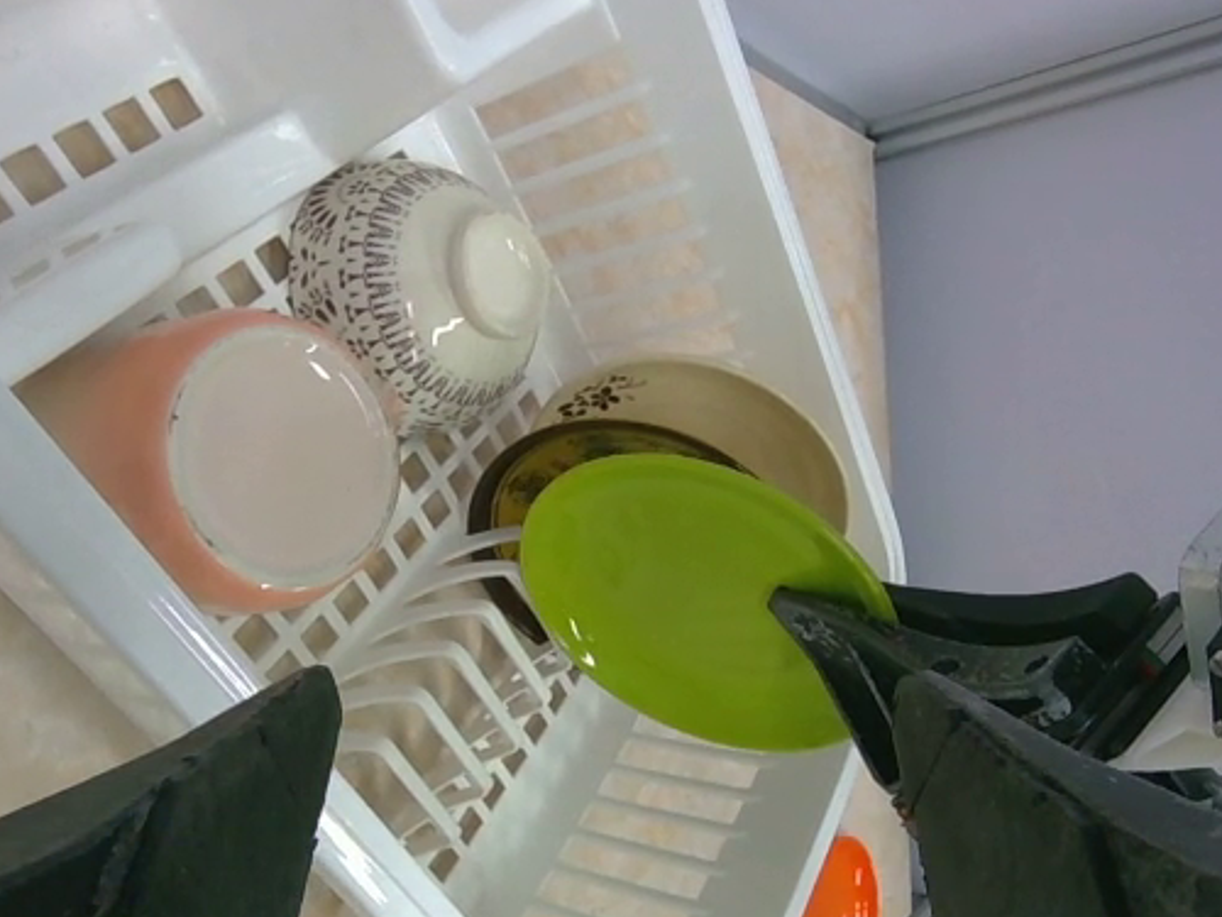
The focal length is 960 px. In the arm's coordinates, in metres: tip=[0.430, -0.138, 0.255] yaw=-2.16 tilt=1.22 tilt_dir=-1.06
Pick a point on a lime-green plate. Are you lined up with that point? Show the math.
Lime-green plate: pixel (656, 558)
Where the gripper would land if lowered straight down: (48, 693)
Offset right in the image ≈ 0.157 m
Offset up in the image ≈ 0.047 m
Image right, in the arm's axes = (cos(yaw), sin(yaw)) = (cos(-2.16), sin(-2.16)) = (-0.556, -0.831)
Image up, in the arm's axes = (-sin(yaw), cos(yaw)) = (0.831, -0.556)
Move = offset right × image right + offset up × image up = 0.157 × (-0.556, -0.831) + 0.047 × (0.831, -0.556) = (-0.048, -0.157) m
Target = tip + move = (0.430, -0.138) + (-0.048, -0.157) = (0.382, -0.295) m
Length of the move = √((-0.048)² + (-0.157)²) = 0.164 m
Lined up (within 0.02 m)? 0.164 ≥ 0.02, so no
